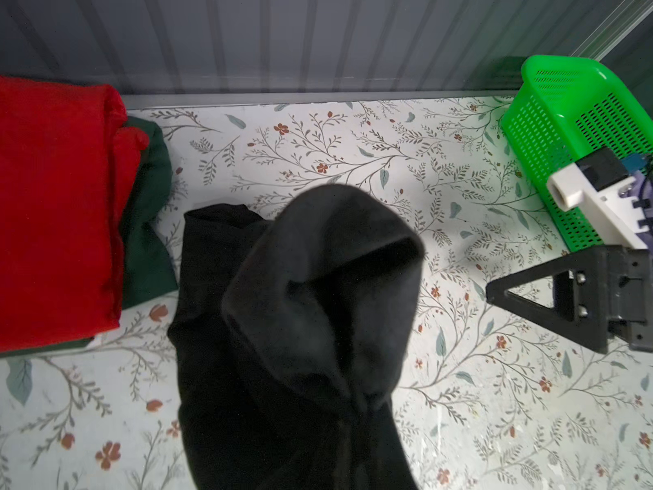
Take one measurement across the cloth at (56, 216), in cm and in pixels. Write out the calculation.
Actual size ≈ 21.1 cm
Endpoints: (56, 83), (56, 342)
Size in the image = 342 - 83 = 259 px
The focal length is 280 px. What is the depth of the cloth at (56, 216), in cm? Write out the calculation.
Distance from the camera = focal length × actual size / size in the image = 280 × 21.1 / 259 = 22.8 cm
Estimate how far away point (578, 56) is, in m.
0.579
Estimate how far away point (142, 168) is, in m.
0.278
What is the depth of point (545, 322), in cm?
20.3
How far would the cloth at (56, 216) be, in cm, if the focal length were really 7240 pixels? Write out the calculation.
Distance from the camera = focal length × actual size / size in the image = 7240 × 21.1 / 259 = 589.8 cm
